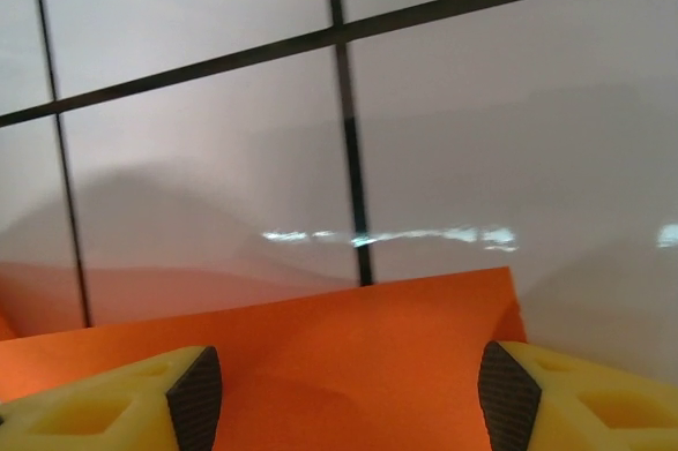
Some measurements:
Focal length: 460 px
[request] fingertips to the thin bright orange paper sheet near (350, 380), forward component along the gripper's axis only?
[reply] 0.3 inches
